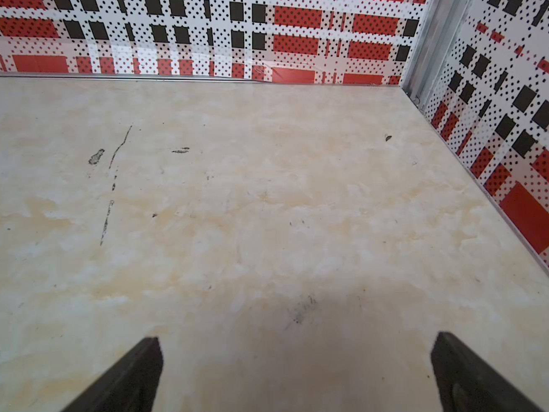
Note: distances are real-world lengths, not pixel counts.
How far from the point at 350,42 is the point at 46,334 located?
452mm

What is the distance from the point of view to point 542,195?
273 millimetres

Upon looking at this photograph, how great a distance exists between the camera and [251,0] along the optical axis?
374 mm

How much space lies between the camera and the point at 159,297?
0.634 ft

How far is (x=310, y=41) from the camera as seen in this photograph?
0.41 meters

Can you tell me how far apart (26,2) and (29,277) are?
0.36 meters

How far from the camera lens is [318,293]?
19.8cm

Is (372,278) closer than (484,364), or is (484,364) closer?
(484,364)

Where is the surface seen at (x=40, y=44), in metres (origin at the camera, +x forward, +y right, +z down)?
(0.402, -0.321, -0.209)

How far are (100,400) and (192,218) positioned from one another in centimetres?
16.9

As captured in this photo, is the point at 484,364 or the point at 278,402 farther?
the point at 278,402

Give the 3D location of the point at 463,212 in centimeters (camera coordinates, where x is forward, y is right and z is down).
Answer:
(25.1, 17.7, 0.6)

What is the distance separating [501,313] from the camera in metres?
0.19

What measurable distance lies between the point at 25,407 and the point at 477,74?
50.4 cm

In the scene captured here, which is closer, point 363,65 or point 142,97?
point 142,97

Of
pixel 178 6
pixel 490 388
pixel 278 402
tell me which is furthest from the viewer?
pixel 178 6

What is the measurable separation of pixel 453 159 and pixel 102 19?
478 millimetres

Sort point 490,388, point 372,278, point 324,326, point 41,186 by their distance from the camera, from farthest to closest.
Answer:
point 41,186 > point 372,278 > point 324,326 > point 490,388

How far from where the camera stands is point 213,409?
15.5 cm

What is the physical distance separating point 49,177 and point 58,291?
113 millimetres

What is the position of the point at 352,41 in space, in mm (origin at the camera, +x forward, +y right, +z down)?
(405, 118, -232)

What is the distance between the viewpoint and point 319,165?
284 mm

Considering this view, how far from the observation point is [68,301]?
0.19m
